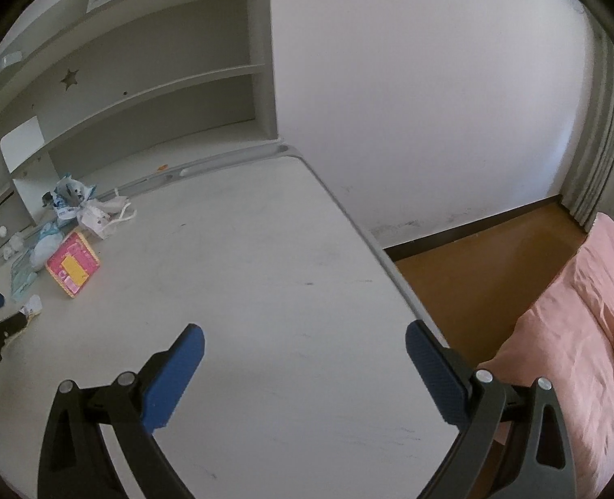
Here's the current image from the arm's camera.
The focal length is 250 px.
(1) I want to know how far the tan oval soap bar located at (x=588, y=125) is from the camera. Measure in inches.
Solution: no tan oval soap bar in view
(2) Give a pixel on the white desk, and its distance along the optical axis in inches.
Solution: (x=289, y=251), 7.6 inches
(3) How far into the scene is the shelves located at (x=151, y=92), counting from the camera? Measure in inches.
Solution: 9.3 inches
